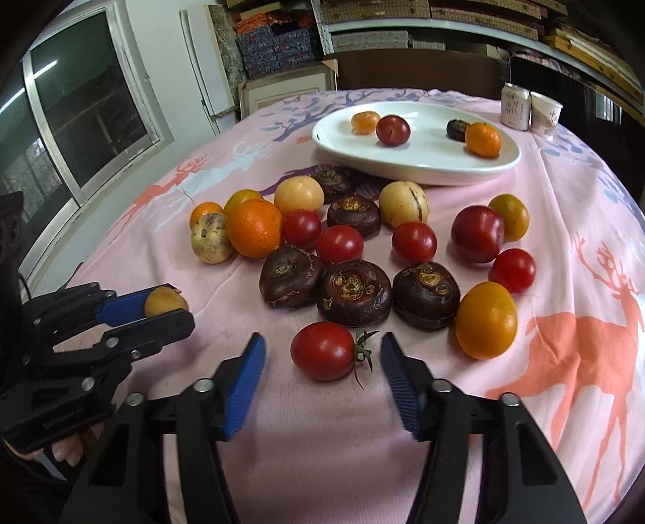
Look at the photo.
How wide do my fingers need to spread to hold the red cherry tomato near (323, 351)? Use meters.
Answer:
0.030 meters
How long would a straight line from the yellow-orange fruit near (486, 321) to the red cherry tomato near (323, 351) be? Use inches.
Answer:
I get 3.0 inches.
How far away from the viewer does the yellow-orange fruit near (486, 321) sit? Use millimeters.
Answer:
It's 96 millimeters away.
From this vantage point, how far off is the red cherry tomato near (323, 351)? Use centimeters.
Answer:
10.7 centimeters, roughly.
